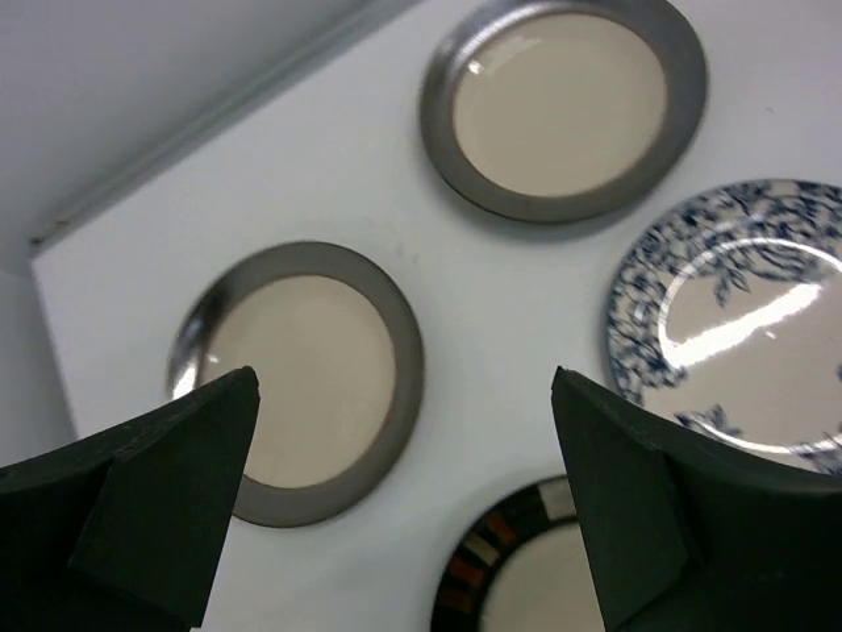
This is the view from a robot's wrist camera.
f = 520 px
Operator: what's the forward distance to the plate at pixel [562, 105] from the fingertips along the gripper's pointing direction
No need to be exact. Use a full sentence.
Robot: In the pointing direction, the distance still to close between the jaws and the plate at pixel [562, 105] is 32 centimetres.
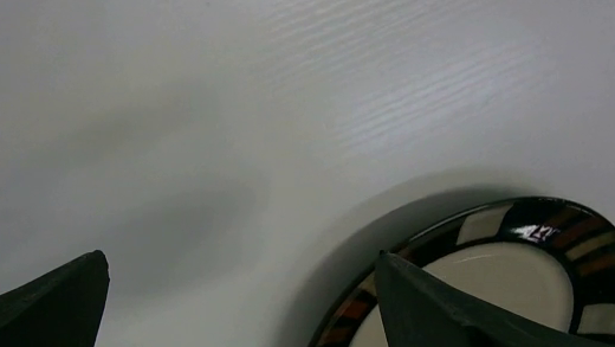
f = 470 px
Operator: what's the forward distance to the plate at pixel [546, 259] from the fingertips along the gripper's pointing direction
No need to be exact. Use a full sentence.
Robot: In the pointing direction, the distance still to close between the jaws and the plate at pixel [546, 259] is 7 centimetres.
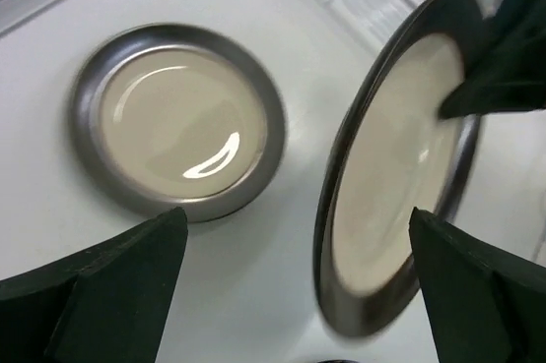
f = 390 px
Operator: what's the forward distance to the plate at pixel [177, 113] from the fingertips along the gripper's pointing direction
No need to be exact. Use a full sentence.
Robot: In the pointing direction, the distance still to close between the jaws and the plate at pixel [177, 113] is 24 centimetres.
